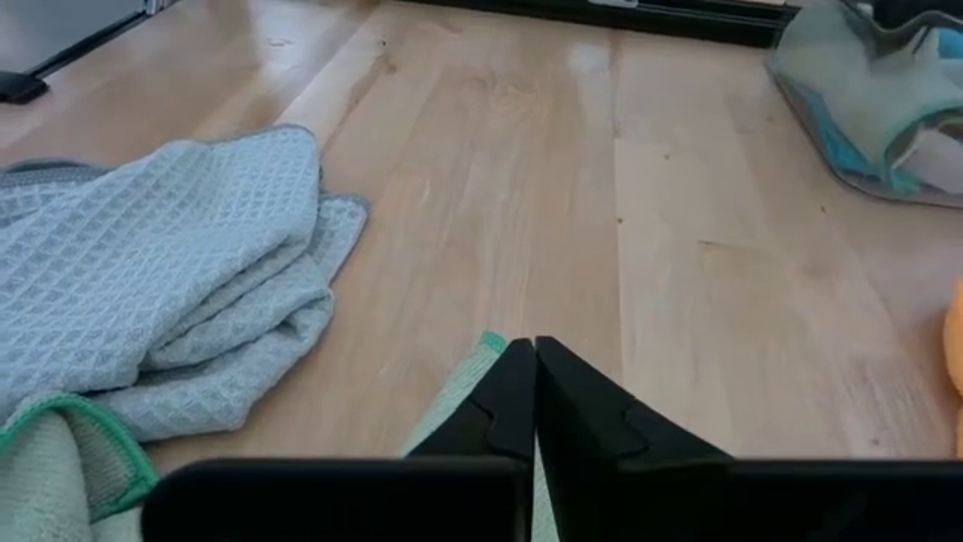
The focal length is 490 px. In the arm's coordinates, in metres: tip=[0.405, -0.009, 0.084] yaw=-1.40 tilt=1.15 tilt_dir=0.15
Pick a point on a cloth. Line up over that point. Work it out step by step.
Cloth: at (175, 253)
Where the gripper would land: (500, 506)
Error right in the image ≈ -0.137 m
Error up in the image ≈ 0.084 m
Image right, in the arm's axes = (cos(yaw), sin(yaw)) = (cos(-1.40), sin(-1.40)) = (0.170, -0.985)
Image up, in the arm's axes = (-sin(yaw), cos(yaw)) = (0.985, 0.170)
Move = error right · image right + error up · image up = -0.137 · (0.170, -0.985) + 0.084 · (0.985, 0.170) = (0.059, 0.149) m
Goal = tip + move = (0.405, -0.009) + (0.059, 0.149) = (0.464, 0.140) m
Length of the move = √(0.059² + 0.149²) = 0.160 m
Lined up before moving (within 0.02 m)? 0.160 ≥ 0.02, so no
